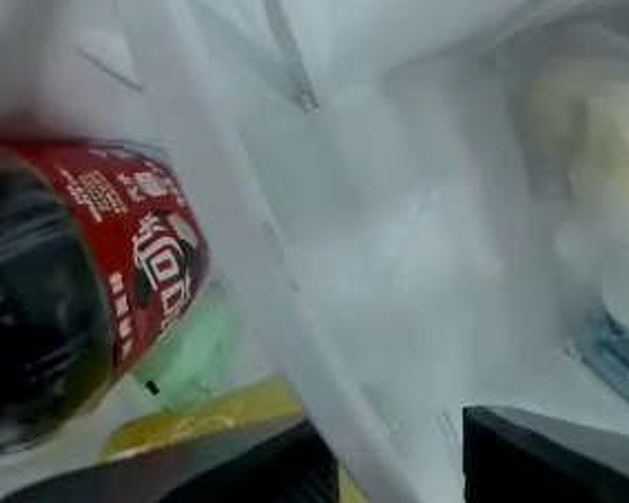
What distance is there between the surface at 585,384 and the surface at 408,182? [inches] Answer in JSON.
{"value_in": 12.6}

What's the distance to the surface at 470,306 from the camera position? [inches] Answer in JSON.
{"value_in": 13.9}

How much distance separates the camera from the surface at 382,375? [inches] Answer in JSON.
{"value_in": 14.8}

